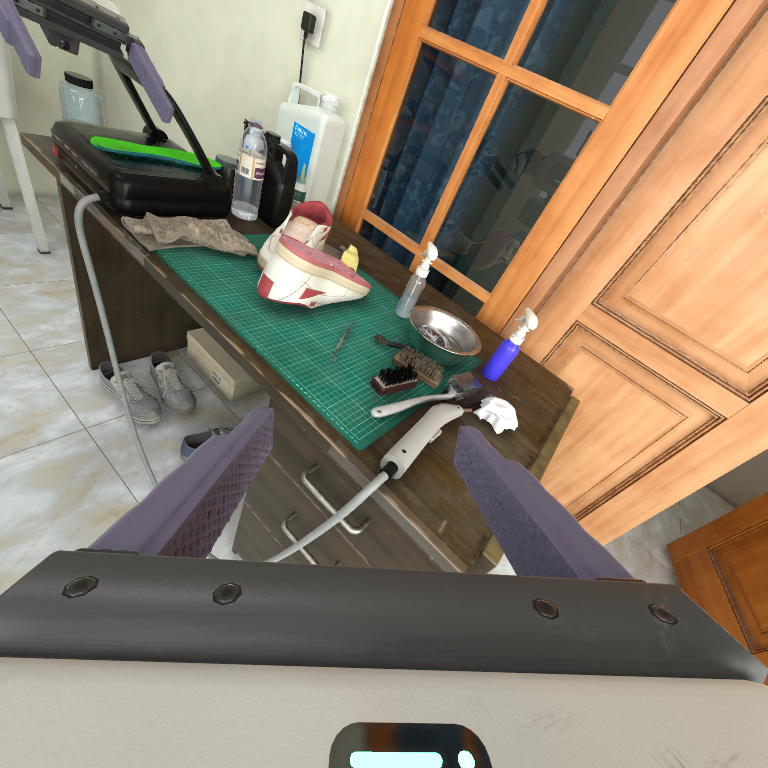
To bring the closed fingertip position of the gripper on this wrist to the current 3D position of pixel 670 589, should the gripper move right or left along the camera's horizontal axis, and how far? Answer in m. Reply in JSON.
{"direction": "right", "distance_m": 0.072}

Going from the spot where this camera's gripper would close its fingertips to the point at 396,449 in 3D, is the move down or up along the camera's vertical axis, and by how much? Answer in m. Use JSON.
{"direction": "down", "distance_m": 0.059}

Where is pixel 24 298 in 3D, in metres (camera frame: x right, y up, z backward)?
(-1.383, 0.329, -1.377)

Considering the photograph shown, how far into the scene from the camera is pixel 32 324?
4.286 feet

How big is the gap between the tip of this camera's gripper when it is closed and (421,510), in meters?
0.307

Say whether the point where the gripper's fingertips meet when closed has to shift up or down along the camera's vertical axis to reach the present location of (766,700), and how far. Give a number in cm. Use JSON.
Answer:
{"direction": "down", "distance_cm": 1.8}

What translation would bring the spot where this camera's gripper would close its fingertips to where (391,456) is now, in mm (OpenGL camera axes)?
(20, -67, -272)

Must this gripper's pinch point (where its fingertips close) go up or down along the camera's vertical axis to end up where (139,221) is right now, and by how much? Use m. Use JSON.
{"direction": "up", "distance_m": 0.348}

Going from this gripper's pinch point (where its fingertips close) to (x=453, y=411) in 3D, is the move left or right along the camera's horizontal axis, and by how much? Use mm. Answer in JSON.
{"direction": "right", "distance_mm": 128}

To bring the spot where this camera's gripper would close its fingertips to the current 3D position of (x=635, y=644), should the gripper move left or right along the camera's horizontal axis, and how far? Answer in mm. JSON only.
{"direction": "right", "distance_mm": 54}

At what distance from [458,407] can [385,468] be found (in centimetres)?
21.4

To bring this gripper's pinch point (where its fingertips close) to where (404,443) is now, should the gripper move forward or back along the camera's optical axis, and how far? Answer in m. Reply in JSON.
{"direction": "forward", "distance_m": 0.294}

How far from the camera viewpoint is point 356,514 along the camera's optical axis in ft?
1.850

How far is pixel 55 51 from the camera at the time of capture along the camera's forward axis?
63.59 inches

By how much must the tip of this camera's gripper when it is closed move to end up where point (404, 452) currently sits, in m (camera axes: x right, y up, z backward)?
(0.038, -0.063, -0.282)

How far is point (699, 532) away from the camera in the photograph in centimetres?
140.6

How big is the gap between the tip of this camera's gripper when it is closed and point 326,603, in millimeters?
143

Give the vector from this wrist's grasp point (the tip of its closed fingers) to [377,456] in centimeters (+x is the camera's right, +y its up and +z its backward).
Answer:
(0.1, -7.4, -30.6)

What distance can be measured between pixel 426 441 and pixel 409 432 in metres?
0.029

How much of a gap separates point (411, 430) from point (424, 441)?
0.081ft
